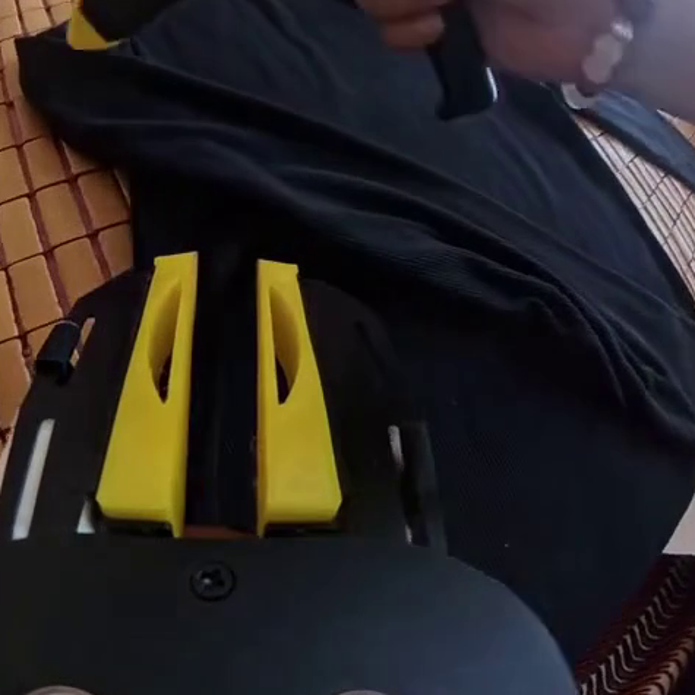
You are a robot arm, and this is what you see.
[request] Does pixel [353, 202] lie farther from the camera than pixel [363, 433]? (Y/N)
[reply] Y
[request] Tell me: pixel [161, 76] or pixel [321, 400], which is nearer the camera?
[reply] pixel [321, 400]
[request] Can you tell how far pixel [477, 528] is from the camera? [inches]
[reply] 7.5 inches
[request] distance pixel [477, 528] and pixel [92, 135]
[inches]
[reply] 10.8 inches
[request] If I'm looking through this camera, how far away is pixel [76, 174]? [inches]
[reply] 6.5 inches
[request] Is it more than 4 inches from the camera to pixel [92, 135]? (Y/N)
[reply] Y
